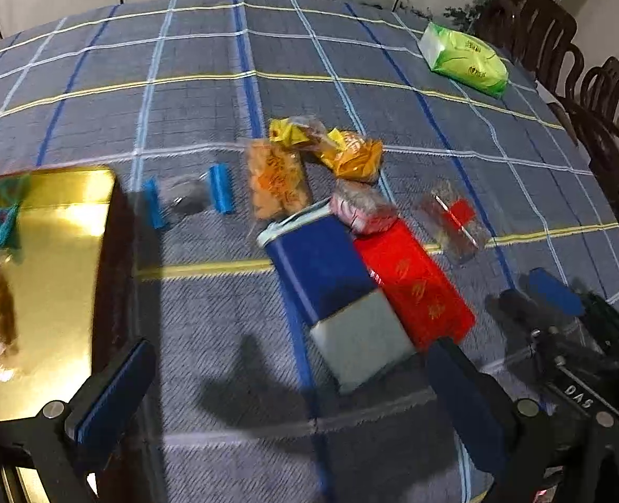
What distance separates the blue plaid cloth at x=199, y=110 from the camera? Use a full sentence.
The range from the camera to the blue plaid cloth at x=199, y=110 is 274 mm.
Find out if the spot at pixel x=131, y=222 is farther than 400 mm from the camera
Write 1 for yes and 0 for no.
0
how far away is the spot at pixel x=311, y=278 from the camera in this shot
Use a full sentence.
The spot at pixel x=311, y=278 lies at roughly 200 mm from the camera.
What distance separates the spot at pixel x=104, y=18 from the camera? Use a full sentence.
The spot at pixel x=104, y=18 is at a depth of 338 mm.
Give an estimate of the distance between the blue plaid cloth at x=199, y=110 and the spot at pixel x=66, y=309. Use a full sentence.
The actual distance between the blue plaid cloth at x=199, y=110 and the spot at pixel x=66, y=309 is close to 211 mm.
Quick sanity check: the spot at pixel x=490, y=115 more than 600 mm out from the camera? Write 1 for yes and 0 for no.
0
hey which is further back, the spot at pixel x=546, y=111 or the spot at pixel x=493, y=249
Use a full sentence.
Out of the spot at pixel x=546, y=111 and the spot at pixel x=493, y=249, the one further from the camera is the spot at pixel x=546, y=111.
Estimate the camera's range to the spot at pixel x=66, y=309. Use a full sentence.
Measured from the camera, the spot at pixel x=66, y=309 is 173 mm away.
